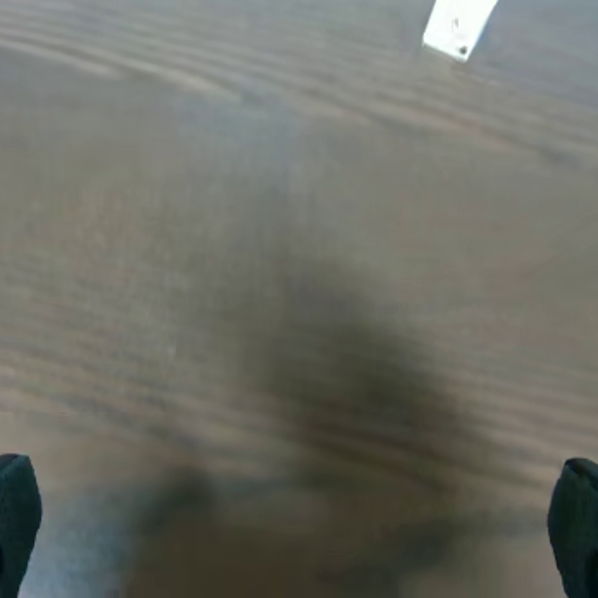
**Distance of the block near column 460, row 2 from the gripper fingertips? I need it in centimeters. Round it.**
My estimate: 31 centimetres.

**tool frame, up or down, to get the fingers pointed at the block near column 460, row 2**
Move the gripper up.

